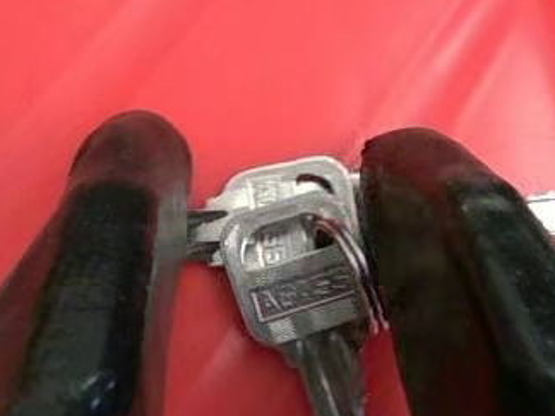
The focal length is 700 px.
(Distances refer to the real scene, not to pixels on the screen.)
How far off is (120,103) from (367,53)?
43mm

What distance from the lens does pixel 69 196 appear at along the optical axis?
8.0 cm

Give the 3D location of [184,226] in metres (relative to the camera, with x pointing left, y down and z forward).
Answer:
(0.014, 0.002, 0.101)

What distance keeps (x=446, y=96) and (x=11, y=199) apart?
0.073 metres

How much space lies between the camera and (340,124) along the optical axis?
11.3 cm

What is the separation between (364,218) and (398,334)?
0.056 ft

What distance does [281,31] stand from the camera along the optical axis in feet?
0.389

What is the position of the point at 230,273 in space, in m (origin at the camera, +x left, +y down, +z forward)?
(0.007, 0.009, 0.100)

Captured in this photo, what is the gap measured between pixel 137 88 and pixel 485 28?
0.199 ft

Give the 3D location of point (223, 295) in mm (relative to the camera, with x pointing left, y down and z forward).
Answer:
(8, 13, 104)

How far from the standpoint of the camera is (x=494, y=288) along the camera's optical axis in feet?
0.210

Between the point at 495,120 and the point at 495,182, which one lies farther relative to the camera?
the point at 495,120

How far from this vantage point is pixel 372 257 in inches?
3.92

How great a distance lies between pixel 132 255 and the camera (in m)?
0.067

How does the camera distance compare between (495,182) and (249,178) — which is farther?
(249,178)

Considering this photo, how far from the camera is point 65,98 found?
115 millimetres

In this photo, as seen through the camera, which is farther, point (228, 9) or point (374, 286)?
point (228, 9)

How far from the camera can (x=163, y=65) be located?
11.7cm

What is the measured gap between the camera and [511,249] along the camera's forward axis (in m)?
0.067

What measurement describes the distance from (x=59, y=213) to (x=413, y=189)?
4.5 centimetres

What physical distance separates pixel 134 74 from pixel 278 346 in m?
0.052
